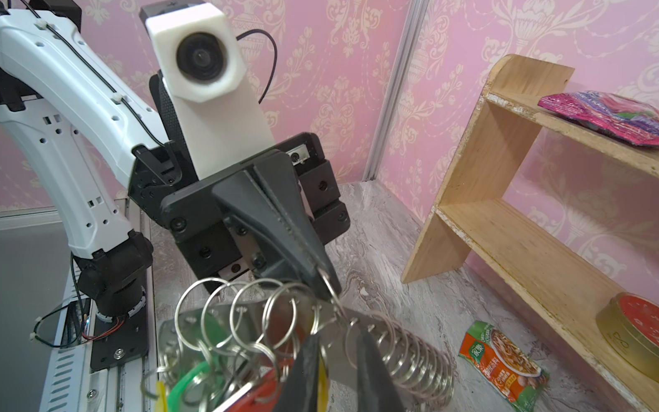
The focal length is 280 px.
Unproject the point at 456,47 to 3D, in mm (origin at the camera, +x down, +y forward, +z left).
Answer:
(-400, 721, -345)

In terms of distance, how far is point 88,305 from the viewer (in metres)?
0.50

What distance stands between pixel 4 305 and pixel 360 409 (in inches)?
26.34

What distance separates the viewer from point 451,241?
0.64 m

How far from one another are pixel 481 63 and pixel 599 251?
0.46 metres

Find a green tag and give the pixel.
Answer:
(190, 380)

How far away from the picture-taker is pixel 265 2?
621mm

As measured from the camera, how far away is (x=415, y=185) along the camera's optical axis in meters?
0.92

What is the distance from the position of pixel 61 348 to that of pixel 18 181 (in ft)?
1.23

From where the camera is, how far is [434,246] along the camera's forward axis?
0.63m

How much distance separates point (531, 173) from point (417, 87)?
409 millimetres

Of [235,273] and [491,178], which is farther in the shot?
[491,178]

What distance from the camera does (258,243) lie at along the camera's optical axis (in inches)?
6.24

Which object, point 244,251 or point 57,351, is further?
point 57,351

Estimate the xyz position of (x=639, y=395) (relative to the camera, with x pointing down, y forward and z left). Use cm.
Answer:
(19.7, 31.5, -34.7)

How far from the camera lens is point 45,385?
40.9cm

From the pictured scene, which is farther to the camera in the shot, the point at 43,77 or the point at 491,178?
the point at 491,178

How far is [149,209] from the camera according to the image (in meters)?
0.27

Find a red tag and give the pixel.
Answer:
[250, 402]
